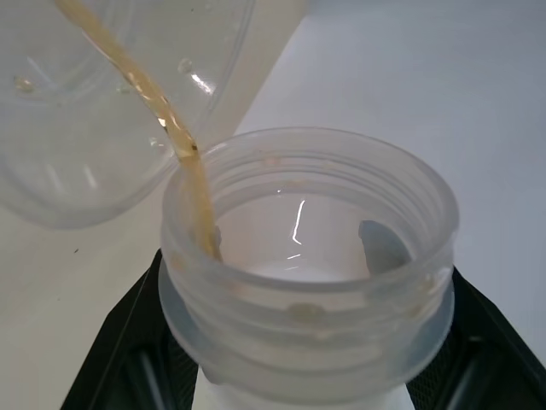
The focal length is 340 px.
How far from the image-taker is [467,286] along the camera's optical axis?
7.4 cm

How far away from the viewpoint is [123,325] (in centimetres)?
6.3

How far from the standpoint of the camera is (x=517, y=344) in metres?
0.062

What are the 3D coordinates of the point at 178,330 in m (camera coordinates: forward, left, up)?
(0.066, 0.018, -0.025)

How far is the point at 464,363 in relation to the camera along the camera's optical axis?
0.064 meters

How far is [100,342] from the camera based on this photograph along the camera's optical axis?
0.202 ft

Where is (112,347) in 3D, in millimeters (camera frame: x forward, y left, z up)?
(61, 28, -26)

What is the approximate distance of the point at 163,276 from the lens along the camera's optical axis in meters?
0.072

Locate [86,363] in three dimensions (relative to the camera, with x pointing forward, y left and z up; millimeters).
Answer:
(60, 33, -29)

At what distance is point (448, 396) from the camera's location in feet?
0.216

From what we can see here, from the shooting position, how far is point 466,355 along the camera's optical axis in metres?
0.064

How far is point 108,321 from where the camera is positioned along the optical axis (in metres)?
0.064
